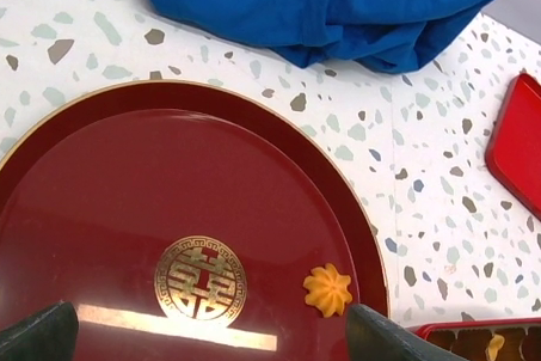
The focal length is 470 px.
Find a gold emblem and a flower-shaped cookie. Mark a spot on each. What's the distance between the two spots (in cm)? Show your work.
Gold emblem: at (200, 282), depth ≈ 33.5 cm
Flower-shaped cookie: at (330, 295), depth ≈ 36.7 cm
Difference in the image plane ≈ 10.1 cm
Depth difference = 36.7 - 33.5 = 3.2 cm
Distance = sqrt(difference in the image plane^2 + depth difference^2) = sqrt(10.1^2 + 3.2^2) = 10.6 cm
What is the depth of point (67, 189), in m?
0.315
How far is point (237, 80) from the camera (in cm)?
40.8
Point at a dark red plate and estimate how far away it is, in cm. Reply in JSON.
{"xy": [163, 206], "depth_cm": 34.1}
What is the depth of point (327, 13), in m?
0.401
